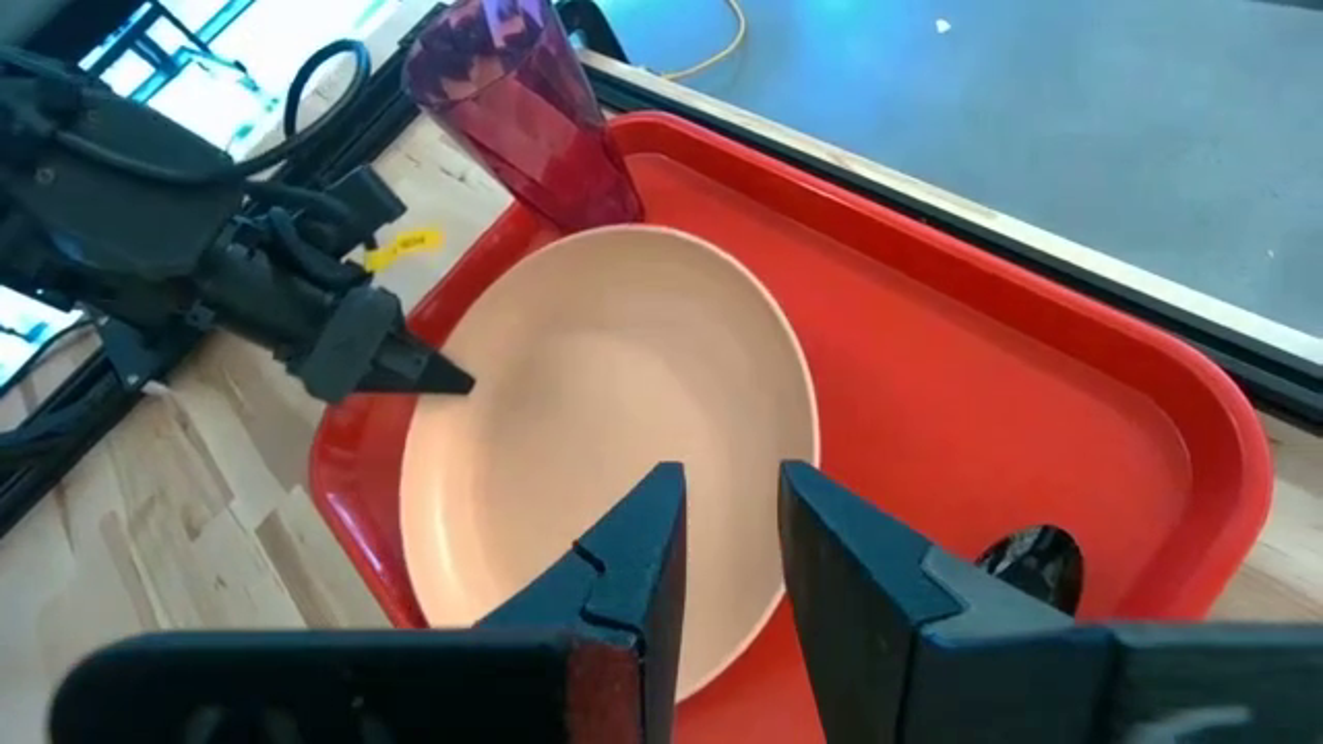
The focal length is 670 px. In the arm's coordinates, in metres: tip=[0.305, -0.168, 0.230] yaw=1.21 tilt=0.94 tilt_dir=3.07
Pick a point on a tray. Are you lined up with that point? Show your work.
Tray: at (1022, 412)
Spot straight below the gripper: (887, 663)
Offset right in the image ~ 0.081 m
Offset up in the image ~ 0.111 m
Image right, in the arm's axes = (cos(yaw), sin(yaw)) = (cos(1.21), sin(1.21)) = (0.353, 0.936)
Image up, in the arm's axes = (-sin(yaw), cos(yaw)) = (-0.936, 0.353)
Move = offset right * image right + offset up * image up = 0.081 * (0.353, 0.936) + 0.111 * (-0.936, 0.353) = (-0.075, 0.115) m
New position = tip + move = (0.305, -0.168) + (-0.075, 0.115) = (0.230, -0.053) m
Length of the move = sqrt((-0.075)**2 + 0.115**2) = 0.137 m
Lined up (within 0.02 m)? 0.137 >= 0.02, so no
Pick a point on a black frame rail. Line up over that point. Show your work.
Black frame rail: at (1278, 379)
Spot straight below the gripper: (887, 663)
Offset right in the image ~ 0.183 m
Offset up in the image ~ 0.107 m
Image right, in the arm's axes = (cos(yaw), sin(yaw)) = (cos(1.21), sin(1.21)) = (0.353, 0.936)
Image up, in the arm's axes = (-sin(yaw), cos(yaw)) = (-0.936, 0.353)
Move = offset right * image right + offset up * image up = 0.183 * (0.353, 0.936) + 0.107 * (-0.936, 0.353) = (-0.036, 0.209) m
New position = tip + move = (0.305, -0.168) + (-0.036, 0.209) = (0.269, 0.041) m
Length of the move = sqrt((-0.036)**2 + 0.209**2) = 0.212 m
Lined up before moving (within 0.02 m)? 0.212 >= 0.02, so no
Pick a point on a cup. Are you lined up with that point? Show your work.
Cup: at (534, 141)
Spot straight below the gripper: (887, 663)
Offset right in the image ~ -0.133 m
Offset up in the image ~ 0.249 m
Image right, in the arm's axes = (cos(yaw), sin(yaw)) = (cos(1.21), sin(1.21)) = (0.353, 0.936)
Image up, in the arm's axes = (-sin(yaw), cos(yaw)) = (-0.936, 0.353)
Move = offset right * image right + offset up * image up = -0.133 * (0.353, 0.936) + 0.249 * (-0.936, 0.353) = (-0.280, -0.037) m
New position = tip + move = (0.305, -0.168) + (-0.280, -0.037) = (0.025, -0.205) m
Length of the move = sqrt((-0.280)**2 + (-0.037)**2) = 0.282 m
Lined up (within 0.02 m)? 0.282 >= 0.02, so no
